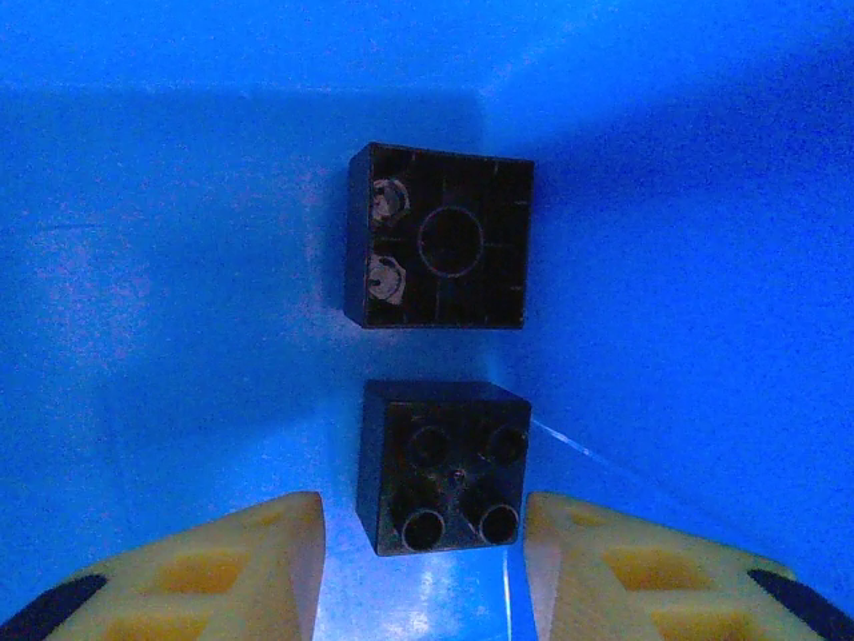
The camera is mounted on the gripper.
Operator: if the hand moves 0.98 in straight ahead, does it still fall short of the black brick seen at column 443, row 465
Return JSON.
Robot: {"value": false}
